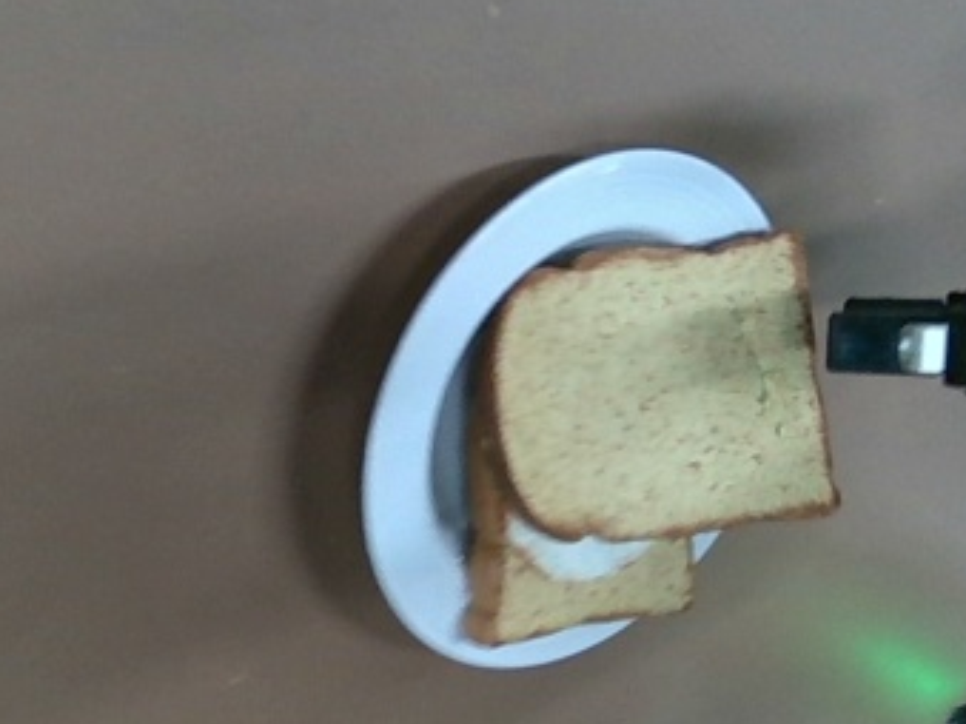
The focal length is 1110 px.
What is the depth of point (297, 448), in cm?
41.5
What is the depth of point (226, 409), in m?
0.39
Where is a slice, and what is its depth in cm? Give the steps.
Location: (653, 386)
Opposite edges: (636, 249), (676, 534)
Size in pixels = sqrt((676 - 636)^2 + (534 - 249)^2) = 288 px
Physical size ≈ 10.9 cm
Distance from the camera = focal length * physical size / size in pixels = 1110 * 10.9 / 288 = 42.0 cm
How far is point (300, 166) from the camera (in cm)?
37.2
